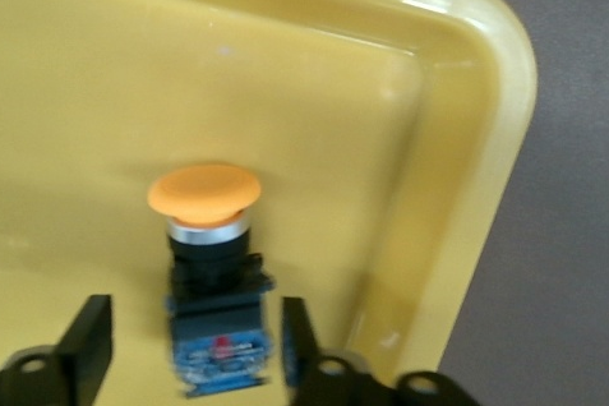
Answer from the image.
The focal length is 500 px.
### If the gripper were to line up with the yellow tray at (40,45), would it shift left or right?
Options: left | right
left

### Report the horizontal and vertical correction that brings the gripper in line with the yellow button at (204,197).
Options: right: 0.1 inches, down: 1.6 inches | right: 0.1 inches, up: 1.6 inches
right: 0.1 inches, up: 1.6 inches

### Quick check: fingertips to the yellow button at (204,197), along the approach axis, how far?
0.4 inches

### How far is the yellow tray at (40,45) beyond where the jaws currently end, along the gripper axis?
Options: 0.6 inches | 4.1 inches | 2.2 inches | 1.1 inches
1.1 inches

